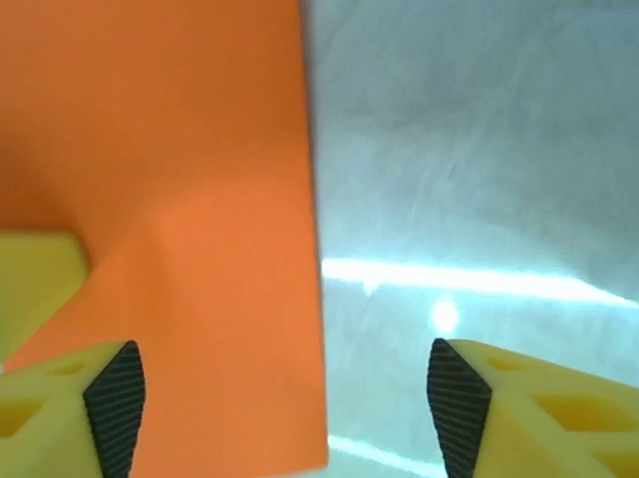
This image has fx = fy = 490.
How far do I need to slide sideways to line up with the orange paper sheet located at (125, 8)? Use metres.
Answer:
Left by 0.049 metres.
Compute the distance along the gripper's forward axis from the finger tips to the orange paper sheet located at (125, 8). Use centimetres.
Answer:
9.3 centimetres.
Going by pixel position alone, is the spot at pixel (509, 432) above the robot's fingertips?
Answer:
No.
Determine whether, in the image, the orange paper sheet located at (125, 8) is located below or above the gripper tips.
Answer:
Above.
